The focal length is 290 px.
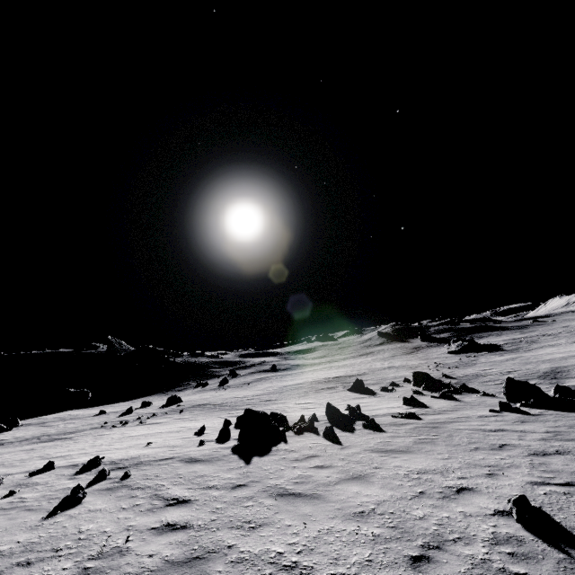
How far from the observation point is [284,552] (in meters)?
4.16

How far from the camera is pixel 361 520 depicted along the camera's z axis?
493 centimetres

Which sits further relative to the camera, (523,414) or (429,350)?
(429,350)

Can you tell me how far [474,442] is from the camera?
928 centimetres

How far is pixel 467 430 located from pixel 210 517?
995 centimetres

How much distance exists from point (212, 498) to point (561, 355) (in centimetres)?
3956

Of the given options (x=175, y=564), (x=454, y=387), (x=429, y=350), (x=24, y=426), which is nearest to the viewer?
(x=175, y=564)

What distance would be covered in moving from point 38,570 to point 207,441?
8.26 meters

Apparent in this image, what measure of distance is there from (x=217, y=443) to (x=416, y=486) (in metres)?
7.78

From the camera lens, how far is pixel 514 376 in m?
23.7

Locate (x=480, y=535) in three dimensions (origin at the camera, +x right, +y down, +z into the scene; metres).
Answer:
(2.94, 3.79, 4.39)

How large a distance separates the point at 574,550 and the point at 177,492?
6974 millimetres

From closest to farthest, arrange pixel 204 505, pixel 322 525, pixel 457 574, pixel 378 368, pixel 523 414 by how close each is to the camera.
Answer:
1. pixel 457 574
2. pixel 322 525
3. pixel 204 505
4. pixel 523 414
5. pixel 378 368

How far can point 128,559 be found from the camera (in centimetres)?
414

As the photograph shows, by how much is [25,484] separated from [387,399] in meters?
19.8

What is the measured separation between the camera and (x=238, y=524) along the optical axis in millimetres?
4977

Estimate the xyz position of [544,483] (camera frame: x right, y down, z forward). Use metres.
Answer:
(5.46, 4.18, 6.12)

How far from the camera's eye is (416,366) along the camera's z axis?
40938 millimetres

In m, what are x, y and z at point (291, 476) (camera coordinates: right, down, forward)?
(0.10, 4.70, 7.15)

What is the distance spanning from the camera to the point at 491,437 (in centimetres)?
977

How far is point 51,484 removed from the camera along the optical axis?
7586 millimetres

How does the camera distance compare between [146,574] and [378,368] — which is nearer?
[146,574]

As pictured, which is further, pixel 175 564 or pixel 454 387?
pixel 454 387
